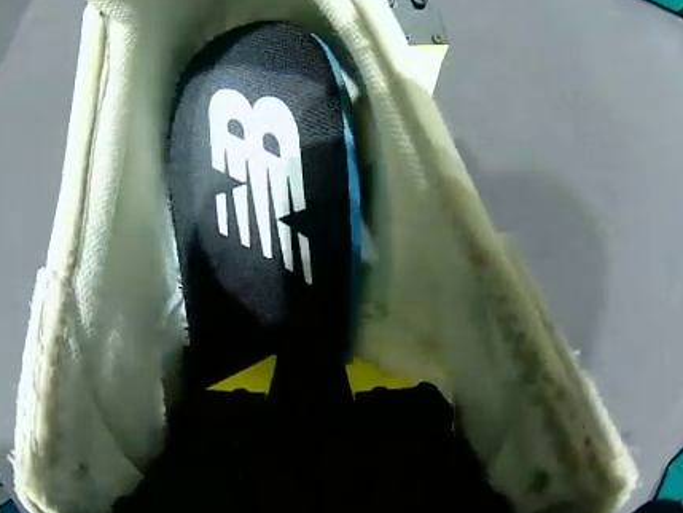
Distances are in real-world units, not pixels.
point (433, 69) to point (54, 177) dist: 0.19 meters
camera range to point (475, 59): 0.13 meters
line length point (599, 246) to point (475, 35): 0.12 meters
